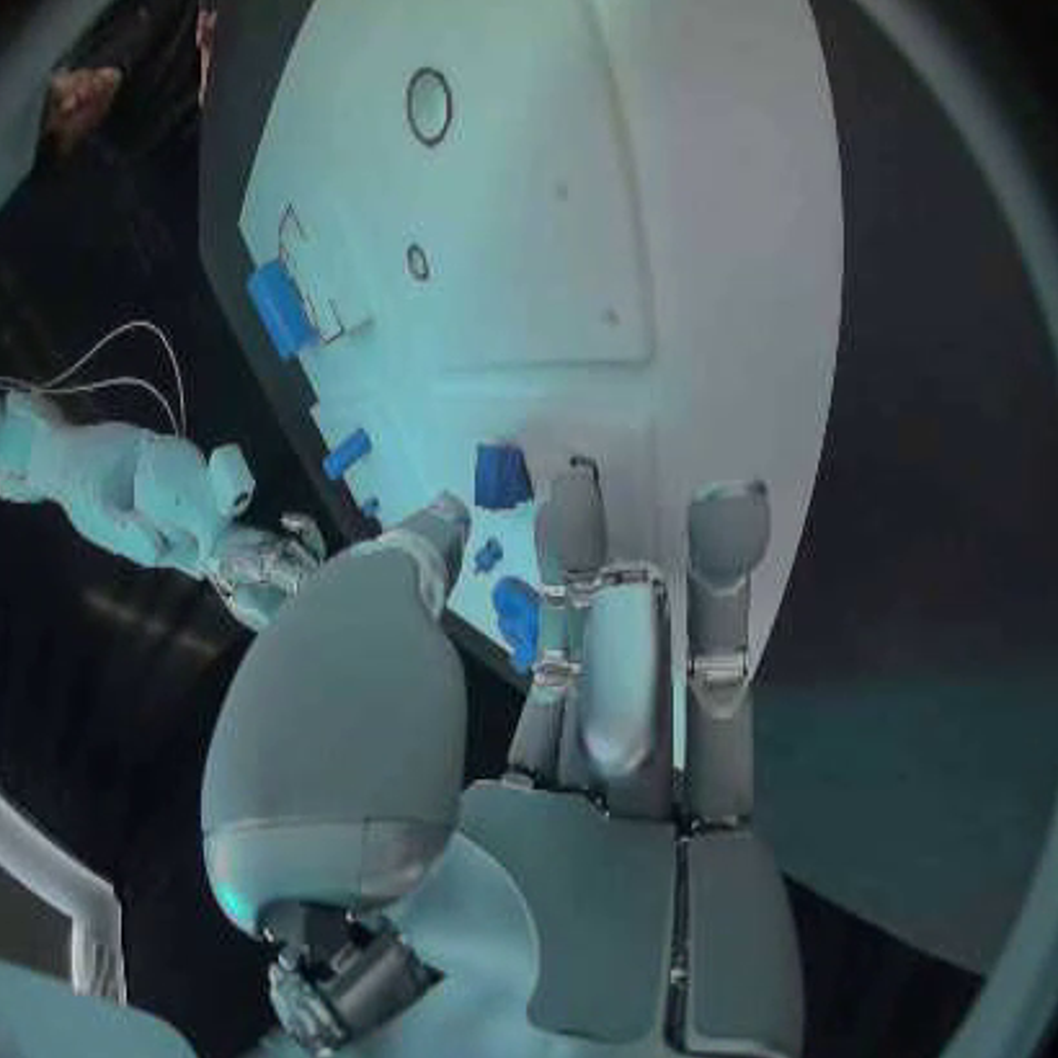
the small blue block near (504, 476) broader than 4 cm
no
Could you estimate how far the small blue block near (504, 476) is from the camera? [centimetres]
Approximately 15 cm.
